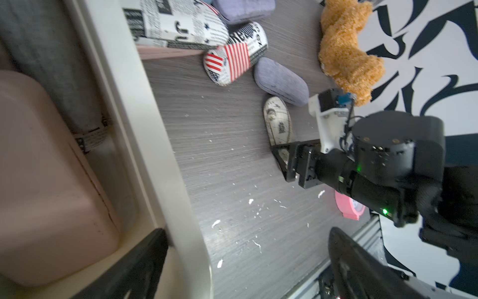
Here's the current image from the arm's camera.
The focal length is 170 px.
how far away is the grey fabric case located at <276, 79> from the camera in this shot
I need it in cm. Return JSON.
Answer: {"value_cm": 35.0}
Need depth of the lilac case located at <238, 11> from the camera. I need it in cm. Return JSON.
Answer: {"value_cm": 31.7}
what's the in-plane offset to the grey fabric case located at <276, 79> from the tool tip's line
I need it in cm. Return JSON. Use signs: + is right and up.
Answer: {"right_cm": 6.9, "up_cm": 4.3}
